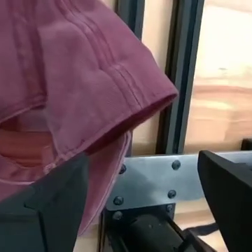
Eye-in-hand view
### My fingers vs the maroon cap near (10, 92): how far apart, left to right? Round it.
Should be 0.10 m left.

### Please estimate how far the maroon cap near (10, 92) lies ahead of the gripper tips along its pointing axis. Round it.
0.07 m in the pointing direction.

### Teleop question: on the wrist feed, do I drive up or down to aim at the maroon cap near (10, 92)?
The gripper should go up.

